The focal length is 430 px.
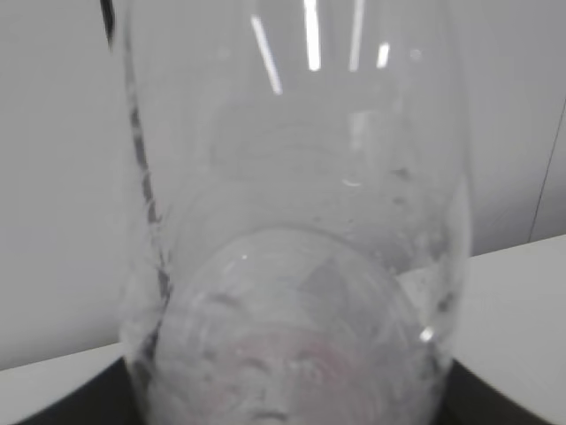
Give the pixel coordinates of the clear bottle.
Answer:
[296,220]

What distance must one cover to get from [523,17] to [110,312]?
38.8 cm

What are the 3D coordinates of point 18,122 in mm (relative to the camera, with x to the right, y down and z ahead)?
(-150, -43, 249)

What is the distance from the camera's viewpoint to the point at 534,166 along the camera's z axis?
422 mm

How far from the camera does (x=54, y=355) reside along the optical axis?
328 millimetres

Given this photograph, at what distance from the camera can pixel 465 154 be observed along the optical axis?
385 millimetres

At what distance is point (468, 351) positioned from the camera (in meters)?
0.315

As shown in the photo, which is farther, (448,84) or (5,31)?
(448,84)

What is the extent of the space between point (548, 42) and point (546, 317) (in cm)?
22.2

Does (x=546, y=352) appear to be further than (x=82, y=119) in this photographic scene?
Yes

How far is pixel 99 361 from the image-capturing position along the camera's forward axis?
12.27 inches

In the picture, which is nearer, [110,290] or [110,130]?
[110,130]

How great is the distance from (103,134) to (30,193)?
0.058m

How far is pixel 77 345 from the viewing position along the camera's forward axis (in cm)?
33.1

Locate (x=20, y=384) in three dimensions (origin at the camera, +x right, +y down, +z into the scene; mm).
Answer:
(-176, 125, 294)

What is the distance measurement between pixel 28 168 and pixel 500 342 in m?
0.341

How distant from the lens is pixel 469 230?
0.428 meters

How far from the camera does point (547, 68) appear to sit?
37.2cm
